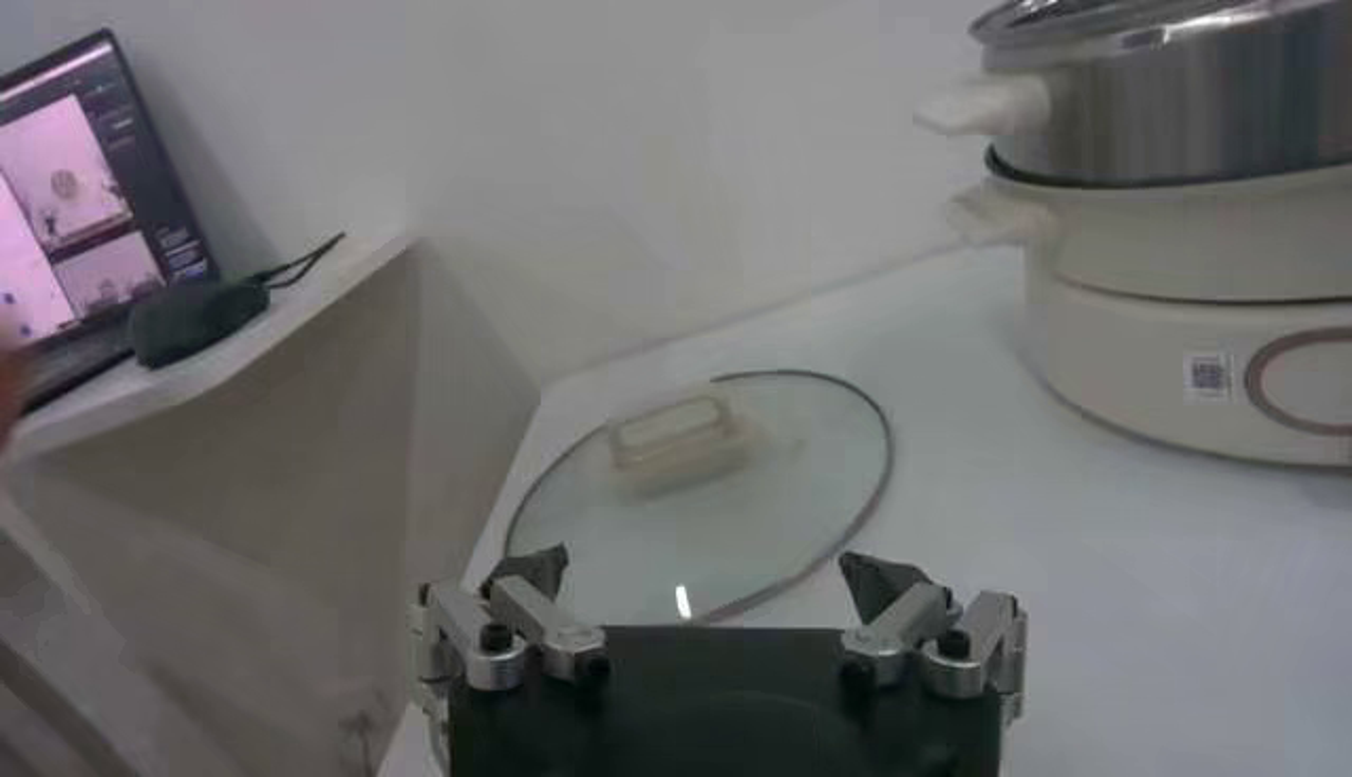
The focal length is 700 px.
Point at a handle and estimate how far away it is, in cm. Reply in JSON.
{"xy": [993, 106], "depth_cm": 32.5}
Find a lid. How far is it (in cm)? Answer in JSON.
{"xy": [710, 495], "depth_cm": 46.6}
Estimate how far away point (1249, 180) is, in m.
0.260
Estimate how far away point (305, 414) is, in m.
0.809
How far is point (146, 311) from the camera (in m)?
0.459
